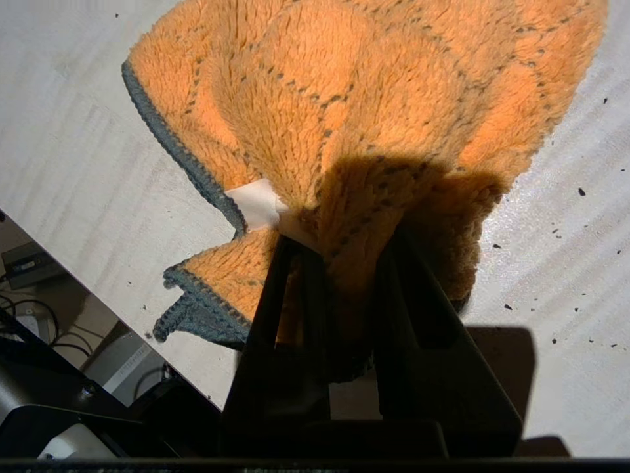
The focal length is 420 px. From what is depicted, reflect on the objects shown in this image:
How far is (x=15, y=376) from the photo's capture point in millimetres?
298

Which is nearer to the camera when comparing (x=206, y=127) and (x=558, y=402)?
(x=206, y=127)

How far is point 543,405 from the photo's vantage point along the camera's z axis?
0.165 meters

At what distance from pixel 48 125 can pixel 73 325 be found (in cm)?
106.0

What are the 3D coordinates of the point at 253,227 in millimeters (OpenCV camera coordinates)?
(-18, -3, 122)

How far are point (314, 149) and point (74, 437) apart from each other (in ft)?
0.977

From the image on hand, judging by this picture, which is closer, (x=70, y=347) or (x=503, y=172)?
(x=503, y=172)

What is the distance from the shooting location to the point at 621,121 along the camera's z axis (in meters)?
0.144

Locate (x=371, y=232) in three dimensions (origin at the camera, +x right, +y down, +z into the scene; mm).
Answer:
(13, -1, 103)

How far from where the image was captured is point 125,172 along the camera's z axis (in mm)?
175

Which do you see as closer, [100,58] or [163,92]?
[163,92]

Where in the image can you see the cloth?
(350, 112)

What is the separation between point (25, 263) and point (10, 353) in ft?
2.811

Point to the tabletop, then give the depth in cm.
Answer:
(613, 230), 15.0 cm

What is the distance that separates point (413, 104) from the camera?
0.106 meters

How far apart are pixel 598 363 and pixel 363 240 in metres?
0.121

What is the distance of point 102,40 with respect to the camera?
0.167m

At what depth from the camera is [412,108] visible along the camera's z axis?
4.16 inches

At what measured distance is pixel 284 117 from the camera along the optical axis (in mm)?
112
